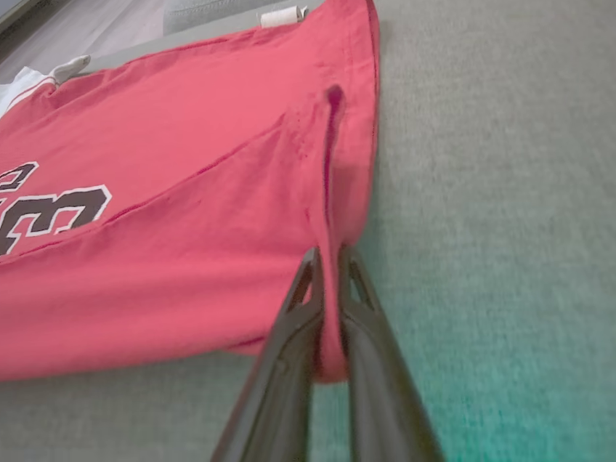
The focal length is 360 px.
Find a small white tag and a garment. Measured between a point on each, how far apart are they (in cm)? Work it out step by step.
Small white tag: pixel (288, 16), depth ≈ 24.2 cm
Garment: pixel (114, 223), depth ≈ 15.6 cm
Offset in the image plane ≈ 15.8 cm
Depth offset = 24.2 - 15.6 = 8.6 cm
Straight-line distance = sqrt(offset in the image plane^2 + depth offset^2) = sqrt(15.8^2 + 8.6^2) = 18.0 cm
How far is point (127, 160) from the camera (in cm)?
19.6
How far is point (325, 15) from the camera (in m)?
0.23
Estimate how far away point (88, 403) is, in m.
0.13
